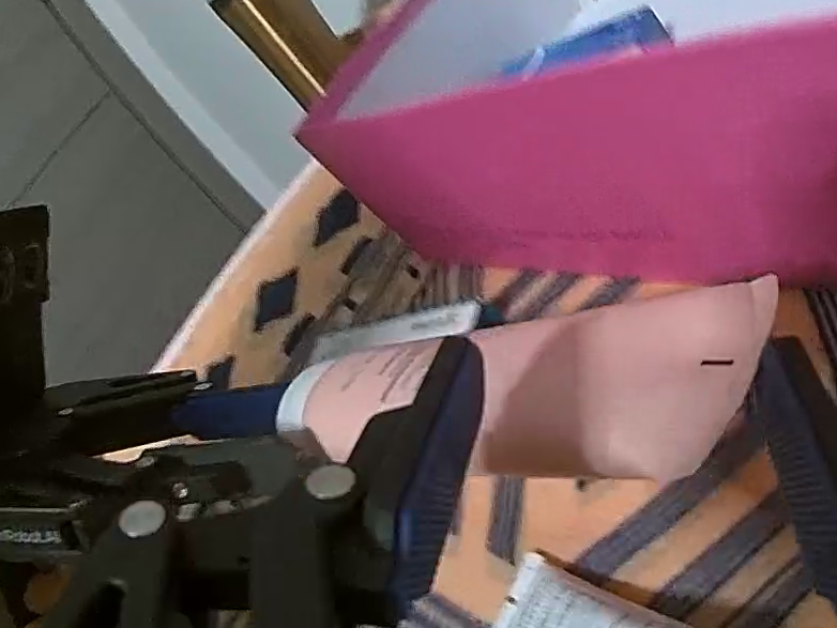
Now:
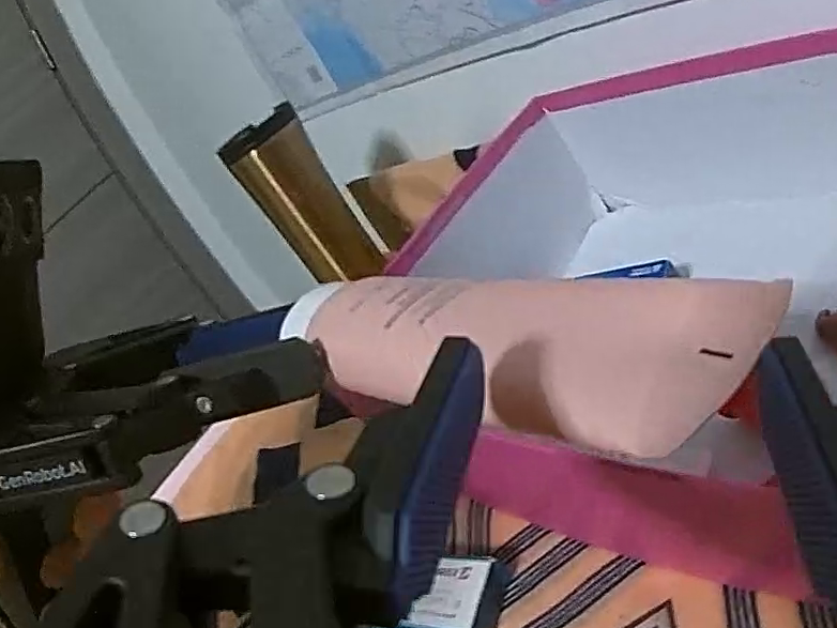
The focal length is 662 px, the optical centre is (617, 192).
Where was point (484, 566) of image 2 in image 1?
[473, 309]
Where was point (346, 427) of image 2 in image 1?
[344, 239]
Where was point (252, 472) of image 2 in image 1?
[252, 308]
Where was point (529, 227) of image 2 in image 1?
[511, 8]
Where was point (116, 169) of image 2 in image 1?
[114, 86]
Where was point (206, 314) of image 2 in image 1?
[214, 217]
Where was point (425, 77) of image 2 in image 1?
out of view
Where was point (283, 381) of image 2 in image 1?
moved
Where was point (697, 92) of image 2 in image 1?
out of view
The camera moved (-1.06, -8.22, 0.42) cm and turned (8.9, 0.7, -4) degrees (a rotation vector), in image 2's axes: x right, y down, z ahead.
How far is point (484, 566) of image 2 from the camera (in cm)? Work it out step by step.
Match in image 1: (473, 309)
Lens distortion: too large to triangulate
Depth by eye ~ 25.8 cm
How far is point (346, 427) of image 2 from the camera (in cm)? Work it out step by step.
Match in image 1: (344, 239)
Lens distortion: too large to triangulate
Depth by eye ~ 42.1 cm
